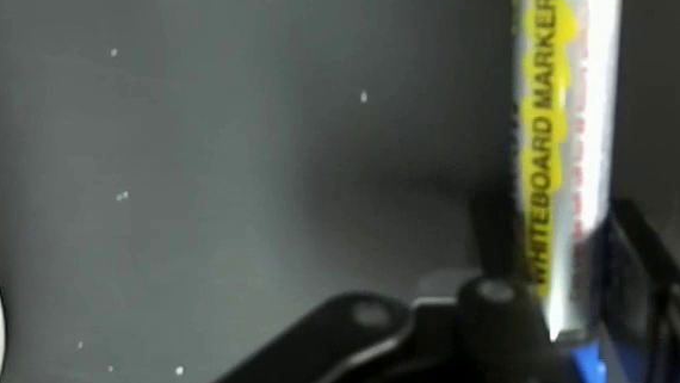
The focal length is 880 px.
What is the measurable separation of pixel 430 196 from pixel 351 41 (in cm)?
3.4

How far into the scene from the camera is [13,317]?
195 mm

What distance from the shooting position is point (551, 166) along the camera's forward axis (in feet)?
0.493

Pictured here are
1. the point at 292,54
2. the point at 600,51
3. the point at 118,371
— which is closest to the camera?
the point at 600,51

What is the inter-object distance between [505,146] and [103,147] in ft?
0.266

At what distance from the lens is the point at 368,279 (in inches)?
7.12

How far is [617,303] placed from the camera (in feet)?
0.505

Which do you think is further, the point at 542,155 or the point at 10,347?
the point at 10,347

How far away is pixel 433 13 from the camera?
0.165m

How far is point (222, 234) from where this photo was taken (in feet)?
0.600

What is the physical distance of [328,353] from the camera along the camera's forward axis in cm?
11.3

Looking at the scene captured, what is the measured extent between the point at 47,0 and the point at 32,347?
0.075 metres

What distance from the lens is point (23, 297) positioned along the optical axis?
193 mm

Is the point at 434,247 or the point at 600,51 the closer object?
the point at 600,51

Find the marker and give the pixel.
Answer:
(572, 70)

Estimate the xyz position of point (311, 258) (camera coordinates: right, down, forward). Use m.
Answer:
(-0.006, 0.014, 0.181)

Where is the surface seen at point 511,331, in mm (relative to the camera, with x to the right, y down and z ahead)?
(23, 18, 115)

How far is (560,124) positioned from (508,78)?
2.2 centimetres
